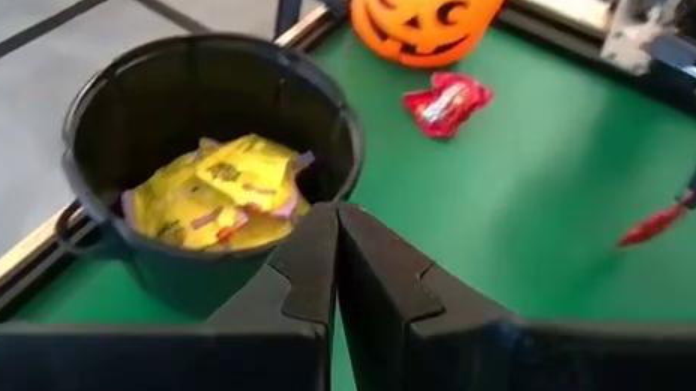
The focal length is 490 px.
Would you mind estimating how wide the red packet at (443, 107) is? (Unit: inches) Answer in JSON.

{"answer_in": 2.9}

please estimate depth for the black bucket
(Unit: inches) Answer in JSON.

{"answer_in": 14.5}

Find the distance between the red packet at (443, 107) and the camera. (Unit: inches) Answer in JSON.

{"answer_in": 19.0}

